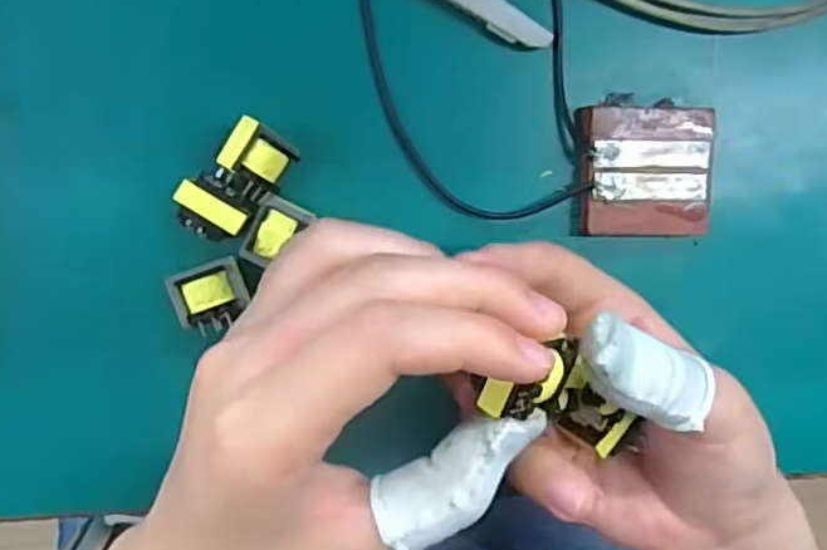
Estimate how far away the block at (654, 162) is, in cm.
28.7
